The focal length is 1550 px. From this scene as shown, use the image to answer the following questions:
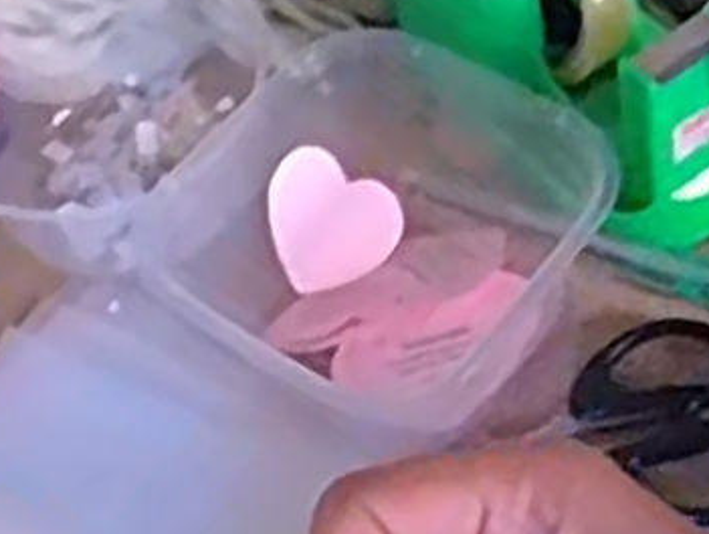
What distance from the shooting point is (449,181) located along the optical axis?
0.513 metres

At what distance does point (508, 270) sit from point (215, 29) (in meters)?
0.144

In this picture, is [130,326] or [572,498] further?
[130,326]

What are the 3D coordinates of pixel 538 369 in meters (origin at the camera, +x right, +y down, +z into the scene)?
(0.056, 0.031, 0.469)

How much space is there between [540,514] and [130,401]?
0.773 feet

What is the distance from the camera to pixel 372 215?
1.637 ft

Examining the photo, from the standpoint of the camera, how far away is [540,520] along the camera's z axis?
0.910 ft

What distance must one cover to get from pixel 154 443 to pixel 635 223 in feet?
0.538

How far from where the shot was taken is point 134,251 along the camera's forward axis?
520 mm

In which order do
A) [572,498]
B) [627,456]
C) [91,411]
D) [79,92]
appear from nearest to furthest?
[572,498], [627,456], [91,411], [79,92]

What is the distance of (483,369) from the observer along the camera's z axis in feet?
1.528

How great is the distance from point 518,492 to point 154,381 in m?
0.228

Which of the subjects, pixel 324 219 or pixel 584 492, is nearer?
pixel 584 492

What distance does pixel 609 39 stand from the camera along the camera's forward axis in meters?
0.471

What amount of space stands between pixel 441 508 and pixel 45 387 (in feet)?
0.816

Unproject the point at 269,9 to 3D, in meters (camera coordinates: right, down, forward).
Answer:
(-0.030, -0.091, 0.549)

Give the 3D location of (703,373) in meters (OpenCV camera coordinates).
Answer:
(0.105, 0.032, 0.460)

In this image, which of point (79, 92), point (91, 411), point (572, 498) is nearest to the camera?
point (572, 498)

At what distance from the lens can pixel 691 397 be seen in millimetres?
456

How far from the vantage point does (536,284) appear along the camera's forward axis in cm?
47.1

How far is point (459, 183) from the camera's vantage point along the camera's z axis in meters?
0.512
